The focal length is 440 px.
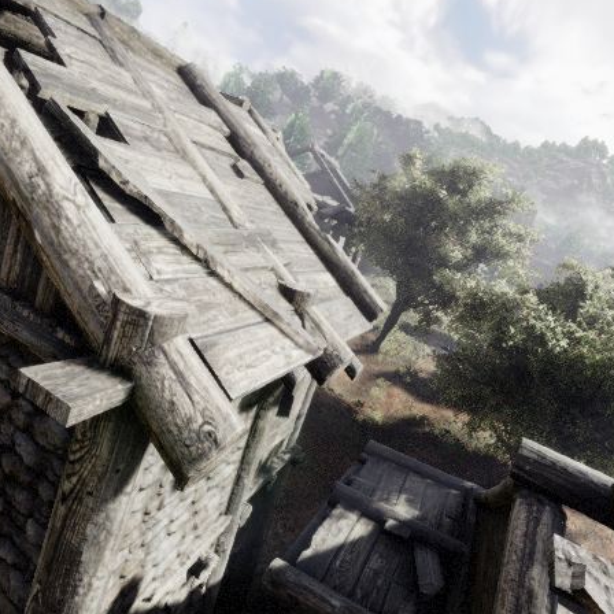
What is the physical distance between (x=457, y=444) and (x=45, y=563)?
13.9m

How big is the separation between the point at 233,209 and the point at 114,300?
9.87 ft

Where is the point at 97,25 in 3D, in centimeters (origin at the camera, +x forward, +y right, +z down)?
(636, -307, -415)

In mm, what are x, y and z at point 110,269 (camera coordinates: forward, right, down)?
(3321, -1473, -290)

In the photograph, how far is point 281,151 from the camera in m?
10.4

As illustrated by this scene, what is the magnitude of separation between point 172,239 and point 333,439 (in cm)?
1166

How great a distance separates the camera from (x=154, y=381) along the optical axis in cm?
307

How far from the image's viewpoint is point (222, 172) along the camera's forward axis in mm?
6792

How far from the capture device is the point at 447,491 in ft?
29.8

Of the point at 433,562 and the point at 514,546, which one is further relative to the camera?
the point at 433,562

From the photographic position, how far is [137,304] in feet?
10.2

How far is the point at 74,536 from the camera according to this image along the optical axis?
3.39 metres

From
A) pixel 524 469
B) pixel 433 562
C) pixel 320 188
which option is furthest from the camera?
pixel 320 188

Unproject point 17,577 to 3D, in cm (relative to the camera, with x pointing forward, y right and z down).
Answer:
(393, -248, 231)

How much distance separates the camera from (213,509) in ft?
18.5

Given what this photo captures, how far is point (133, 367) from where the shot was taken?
3.11 meters

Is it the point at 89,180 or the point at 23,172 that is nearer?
the point at 23,172

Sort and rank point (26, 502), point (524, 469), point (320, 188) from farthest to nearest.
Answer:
point (320, 188)
point (524, 469)
point (26, 502)

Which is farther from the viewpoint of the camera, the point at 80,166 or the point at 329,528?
the point at 329,528

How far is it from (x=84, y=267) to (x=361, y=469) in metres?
7.82

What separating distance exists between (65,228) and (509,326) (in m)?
9.37

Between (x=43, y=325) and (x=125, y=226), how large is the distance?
1059 mm

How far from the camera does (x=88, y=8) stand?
637 centimetres
